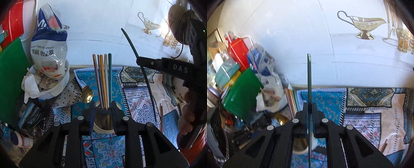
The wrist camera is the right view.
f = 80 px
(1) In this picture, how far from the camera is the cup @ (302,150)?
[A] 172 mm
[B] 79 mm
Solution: [A]
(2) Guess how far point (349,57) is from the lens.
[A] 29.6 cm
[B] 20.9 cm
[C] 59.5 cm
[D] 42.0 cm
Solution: [B]
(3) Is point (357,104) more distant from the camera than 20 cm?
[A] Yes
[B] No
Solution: [A]
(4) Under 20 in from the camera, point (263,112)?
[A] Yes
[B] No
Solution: [A]
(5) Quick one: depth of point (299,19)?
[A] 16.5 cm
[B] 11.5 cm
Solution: [A]
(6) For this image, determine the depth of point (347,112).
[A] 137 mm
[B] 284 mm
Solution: [B]
